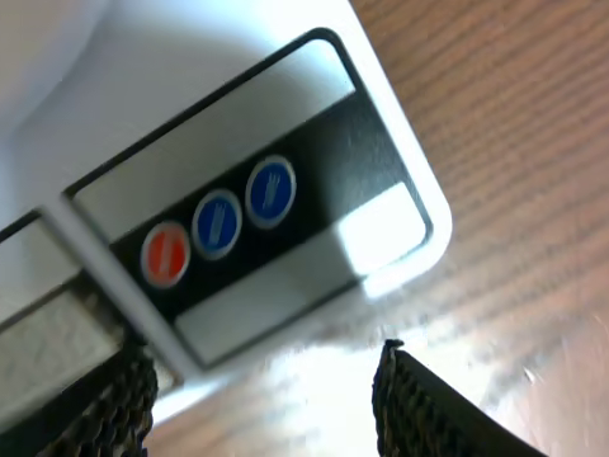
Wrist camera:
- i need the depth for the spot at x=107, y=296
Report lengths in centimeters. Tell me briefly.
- The camera sees the spot at x=107, y=296 at a depth of 9.3 cm.
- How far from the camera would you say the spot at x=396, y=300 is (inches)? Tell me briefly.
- From the viewpoint of this photo, the spot at x=396, y=300 is 4.8 in away.
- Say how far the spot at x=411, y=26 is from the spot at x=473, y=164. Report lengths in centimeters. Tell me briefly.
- Straight-line distance, the spot at x=411, y=26 to the spot at x=473, y=164: 4.0 cm.
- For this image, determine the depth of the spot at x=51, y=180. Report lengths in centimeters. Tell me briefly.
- Looking through the camera, the spot at x=51, y=180 is about 8.4 cm away.
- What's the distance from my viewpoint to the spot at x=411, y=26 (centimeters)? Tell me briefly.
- The spot at x=411, y=26 has a depth from the camera of 10.8 cm.
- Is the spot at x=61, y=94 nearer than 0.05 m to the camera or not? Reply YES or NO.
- NO
